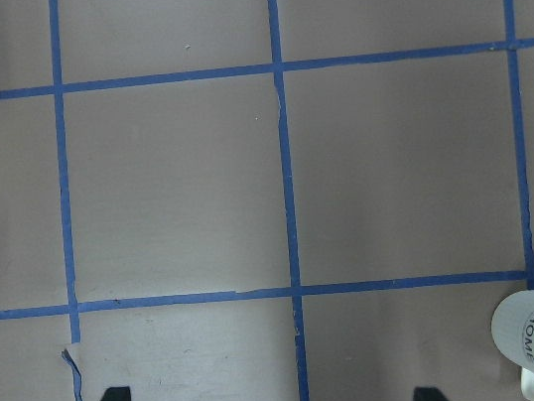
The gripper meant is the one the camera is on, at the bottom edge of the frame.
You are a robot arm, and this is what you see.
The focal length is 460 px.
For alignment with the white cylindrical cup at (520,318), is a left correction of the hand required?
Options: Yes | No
No
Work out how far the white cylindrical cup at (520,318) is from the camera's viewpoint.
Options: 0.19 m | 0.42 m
0.42 m
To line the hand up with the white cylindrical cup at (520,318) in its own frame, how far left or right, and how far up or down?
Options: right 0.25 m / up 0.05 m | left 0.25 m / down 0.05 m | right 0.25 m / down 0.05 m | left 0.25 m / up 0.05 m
right 0.25 m / down 0.05 m
